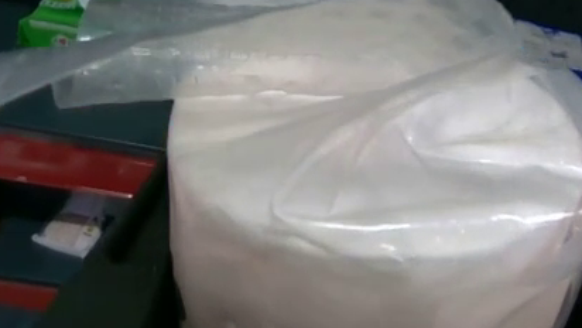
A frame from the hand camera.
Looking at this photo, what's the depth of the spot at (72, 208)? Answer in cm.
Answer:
72.4 cm
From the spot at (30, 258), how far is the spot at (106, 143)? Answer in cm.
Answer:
42.6 cm
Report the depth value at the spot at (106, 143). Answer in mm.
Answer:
394 mm
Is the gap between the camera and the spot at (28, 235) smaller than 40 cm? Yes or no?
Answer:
no
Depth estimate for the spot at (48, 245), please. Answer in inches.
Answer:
28.4 in
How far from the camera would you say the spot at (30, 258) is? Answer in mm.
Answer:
714 mm
